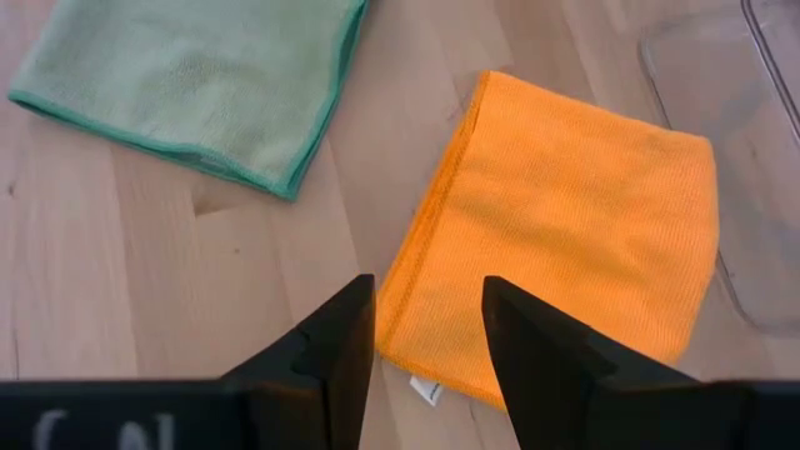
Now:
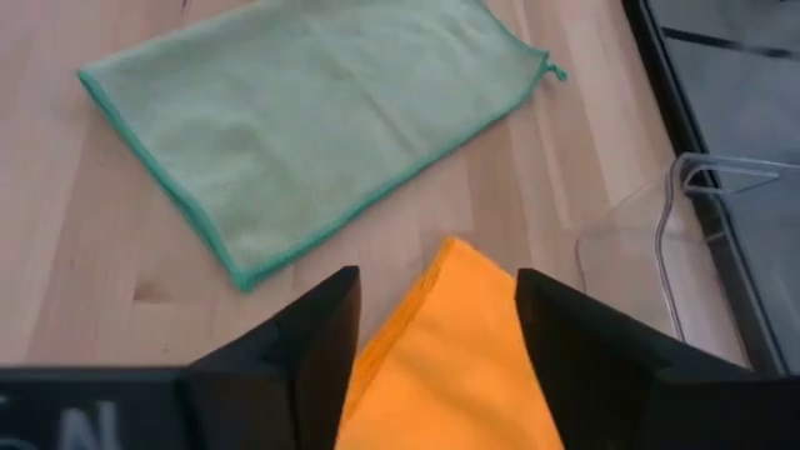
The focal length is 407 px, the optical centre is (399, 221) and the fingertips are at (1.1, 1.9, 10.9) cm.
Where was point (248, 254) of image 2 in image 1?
[275, 164]
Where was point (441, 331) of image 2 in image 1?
[494, 169]
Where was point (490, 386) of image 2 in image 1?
[562, 213]
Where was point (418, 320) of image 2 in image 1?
[466, 164]
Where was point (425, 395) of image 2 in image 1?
[492, 236]
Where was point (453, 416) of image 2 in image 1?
[526, 250]
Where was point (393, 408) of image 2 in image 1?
[461, 254]
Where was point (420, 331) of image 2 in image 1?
[471, 174]
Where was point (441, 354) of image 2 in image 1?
[500, 191]
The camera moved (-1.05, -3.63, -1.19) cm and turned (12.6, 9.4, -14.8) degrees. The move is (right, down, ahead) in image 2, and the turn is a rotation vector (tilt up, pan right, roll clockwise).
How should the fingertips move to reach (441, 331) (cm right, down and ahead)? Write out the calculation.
Match in image 1: (494, 169)
Lens distortion: small
With the camera's turn undone = (494, 169) rotated by (-12.6, -9.4, 14.8) degrees = (425, 275)
Parallax in y = 275 - 331 = -56 px
Pixels from centre = 275 - 221 = 54 px
Depth = (focal length * move down - pixels from centre * move ahead) / parallax = (407 * (-3.63) - 54 * (-1.19)) / (-56) = (-1477.41 - (-64.26)) / (-56) = -1413.15 / (-56) = 25.2 cm
Right of the camera = (x - centre x) * depth / focal length = (441 - 399) * 25.2 / 407 = 2.6 cm
Down from the camera = (y - centre y) * depth / focal length = (331 - 221) * 25.2 / 407 = 6.8 cm
Offset = (right, down, depth) - fingertips = (2.6, 6.8, 25.2) - (1.1, 1.9, 10.9) = (1.5, 4.9, 14.3) cm
Would the fingertips close on that exact spot? no
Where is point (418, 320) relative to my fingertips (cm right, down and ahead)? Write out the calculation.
Match in image 1: (466, 164)
Lens distortion: small
With the camera's turn undone = (466, 164) rotated by (-12.6, -9.4, 14.8) degrees = (400, 263)
Parallax in y = 263 - 320 = -57 px
Pixels from centre = 263 - 221 = 42 px
Depth = (focal length * move down - pixels from centre * move ahead) / parallax = (407 * (-3.63) - 42 * (-1.19)) / (-57) = (-1477.41 - (-49.98)) / (-57) = -1427.43 / (-57) = 25.0 cm
Right of the camera = (x - centre x) * depth / focal length = (418 - 399) * 25.0 / 407 = 1.2 cm
Down from the camera = (y - centre y) * depth / focal length = (320 - 221) * 25.0 / 407 = 6.1 cm
Offset = (right, down, depth) - fingertips = (1.2, 6.1, 25.0) - (1.1, 1.9, 10.9) = (0.1, 4.2, 14.1) cm
Would the fingertips close on that exact spot? no
